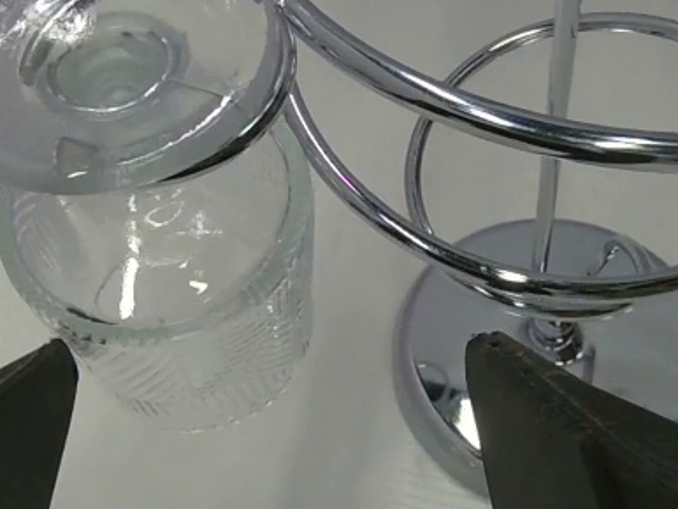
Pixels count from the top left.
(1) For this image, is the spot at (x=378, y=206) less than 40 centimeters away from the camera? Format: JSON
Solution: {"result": true}
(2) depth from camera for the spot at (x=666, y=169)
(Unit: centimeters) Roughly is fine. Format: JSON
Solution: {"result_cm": 10}
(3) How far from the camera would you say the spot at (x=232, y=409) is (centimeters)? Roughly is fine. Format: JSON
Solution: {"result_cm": 34}
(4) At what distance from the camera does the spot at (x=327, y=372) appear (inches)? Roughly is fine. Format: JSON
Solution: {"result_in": 14}
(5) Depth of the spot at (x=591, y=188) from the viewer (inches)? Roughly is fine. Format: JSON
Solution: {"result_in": 15}
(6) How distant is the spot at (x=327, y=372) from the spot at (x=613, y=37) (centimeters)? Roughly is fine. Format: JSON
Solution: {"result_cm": 29}
